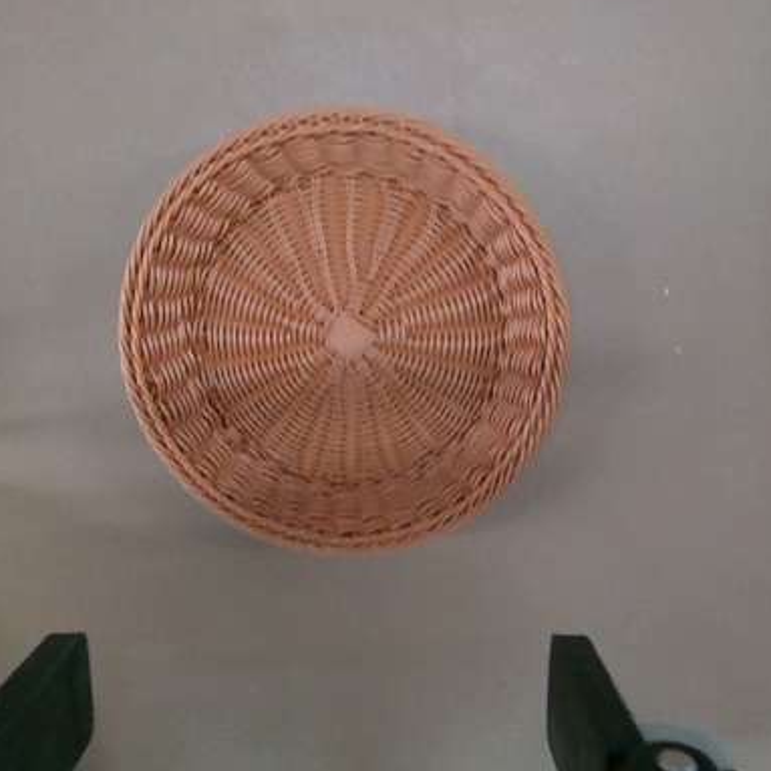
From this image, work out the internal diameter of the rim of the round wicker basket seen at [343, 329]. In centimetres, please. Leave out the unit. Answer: 27.4
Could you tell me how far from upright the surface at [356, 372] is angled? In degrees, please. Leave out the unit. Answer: 87
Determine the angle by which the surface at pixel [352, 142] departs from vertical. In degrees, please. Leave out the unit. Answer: 31
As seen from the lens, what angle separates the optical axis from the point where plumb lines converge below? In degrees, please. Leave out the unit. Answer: 12
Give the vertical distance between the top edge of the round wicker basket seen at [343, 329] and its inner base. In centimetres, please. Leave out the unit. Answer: 4.6
